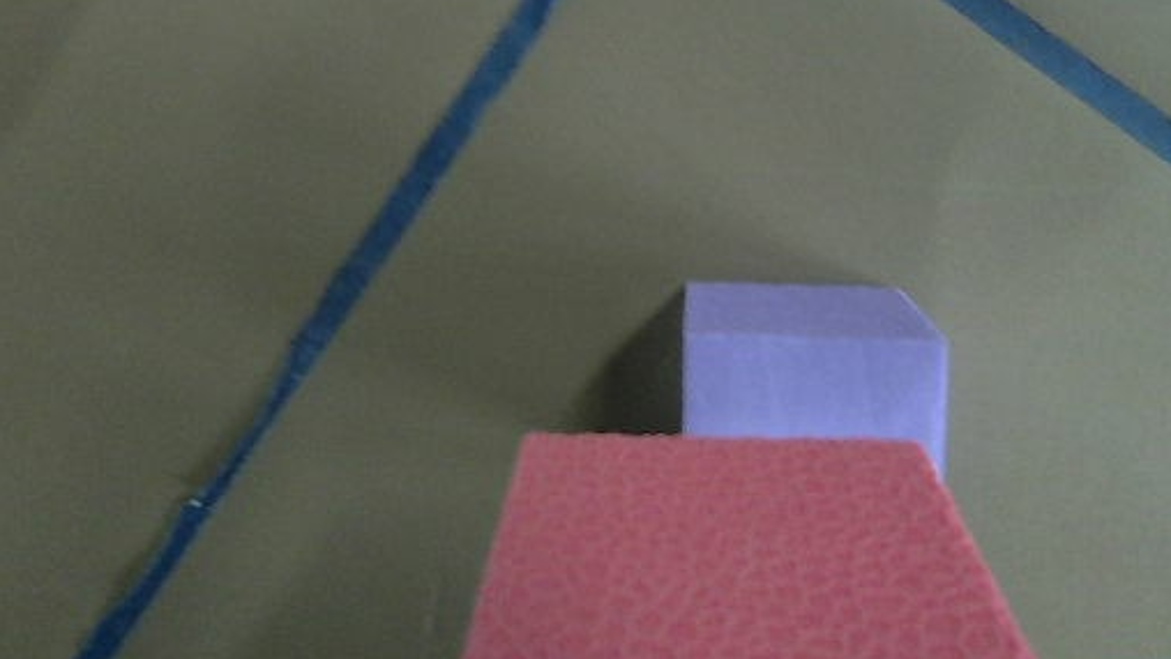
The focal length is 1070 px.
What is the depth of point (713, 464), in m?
0.175
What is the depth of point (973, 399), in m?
0.303
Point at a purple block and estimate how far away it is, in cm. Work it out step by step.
Location: (784, 360)
Edge pixels: (682, 362), (946, 382)
Span in the image = √((946 - 682)² + (382 - 362)²) = 265 px
True span ≈ 6.0 cm
Depth = focal length · true span / span in the image = 1070 · 6.0 / 265 = 24.2 cm
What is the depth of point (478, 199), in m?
0.307
